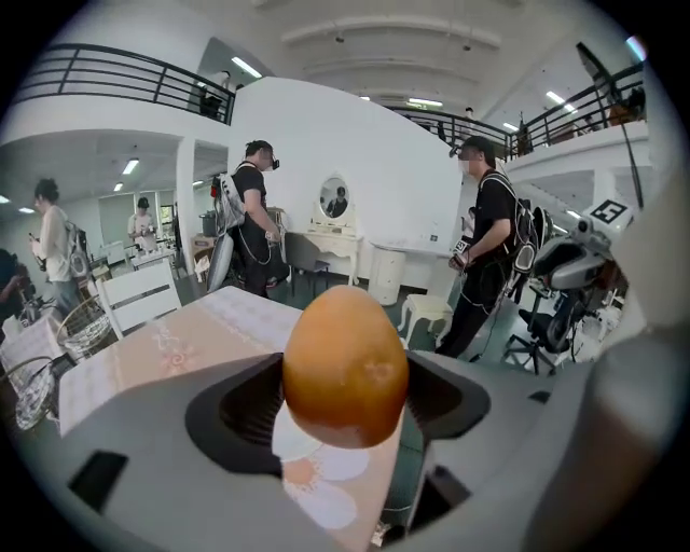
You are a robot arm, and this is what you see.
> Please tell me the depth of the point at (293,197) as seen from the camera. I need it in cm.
236.9 centimeters
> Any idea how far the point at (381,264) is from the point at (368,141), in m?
1.732 meters
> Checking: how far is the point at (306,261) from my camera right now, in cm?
170.6 centimeters
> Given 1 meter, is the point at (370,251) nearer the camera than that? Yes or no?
no
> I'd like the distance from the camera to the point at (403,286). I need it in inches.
94.5 inches
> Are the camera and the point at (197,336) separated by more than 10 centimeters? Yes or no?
yes
